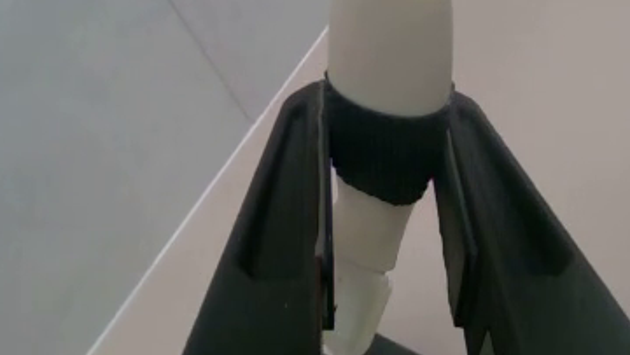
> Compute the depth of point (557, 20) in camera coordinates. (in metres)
0.616m.
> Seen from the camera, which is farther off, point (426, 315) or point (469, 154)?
That would be point (426, 315).
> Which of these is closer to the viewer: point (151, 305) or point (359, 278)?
Closer: point (359, 278)
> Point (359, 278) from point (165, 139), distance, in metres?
About 0.455m.
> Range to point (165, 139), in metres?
About 0.566m.
